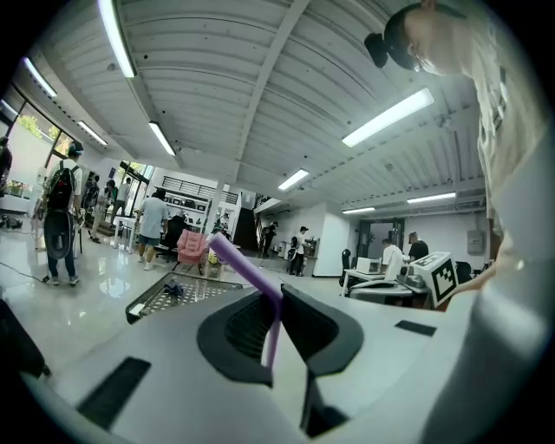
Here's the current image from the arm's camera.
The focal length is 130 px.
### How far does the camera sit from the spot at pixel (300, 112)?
1.53 m

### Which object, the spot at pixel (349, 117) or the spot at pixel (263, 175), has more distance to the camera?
the spot at pixel (263, 175)

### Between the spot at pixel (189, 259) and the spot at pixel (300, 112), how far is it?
3.30 m

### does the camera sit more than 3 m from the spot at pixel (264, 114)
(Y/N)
N

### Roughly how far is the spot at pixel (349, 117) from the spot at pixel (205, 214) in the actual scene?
4.06 m

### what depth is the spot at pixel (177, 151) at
2.86 m

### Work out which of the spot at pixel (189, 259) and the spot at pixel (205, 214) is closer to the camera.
the spot at pixel (189, 259)

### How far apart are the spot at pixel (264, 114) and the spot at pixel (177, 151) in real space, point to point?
2.85 m

